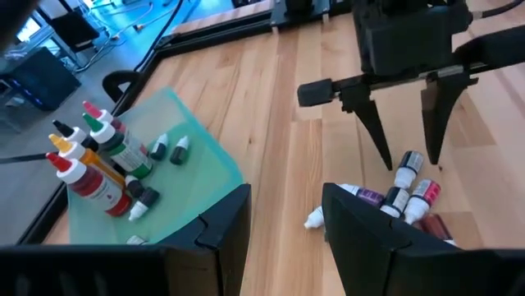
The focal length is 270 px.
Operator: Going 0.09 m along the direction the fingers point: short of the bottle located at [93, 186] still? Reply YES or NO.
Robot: YES
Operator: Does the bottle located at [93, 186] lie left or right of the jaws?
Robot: left
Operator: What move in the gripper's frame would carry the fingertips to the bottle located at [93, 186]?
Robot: left 0.220 m, down 0.096 m, forward 0.191 m
